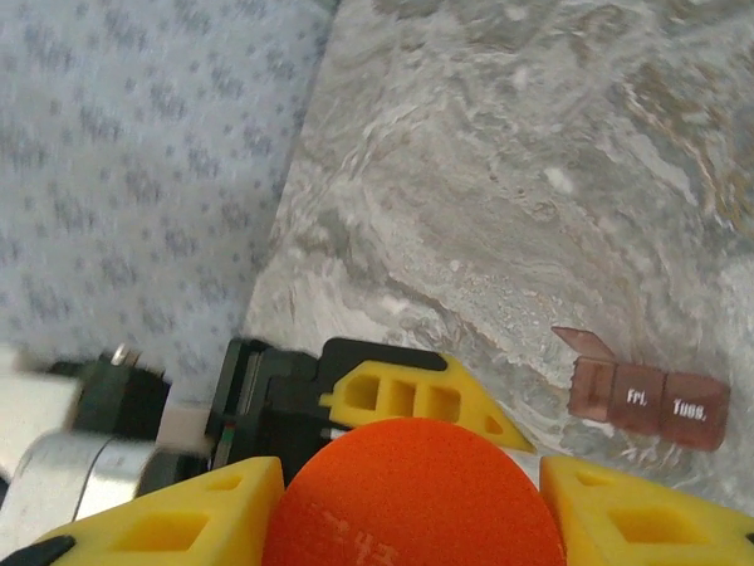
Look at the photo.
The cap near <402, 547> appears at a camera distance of 2.9 inches.
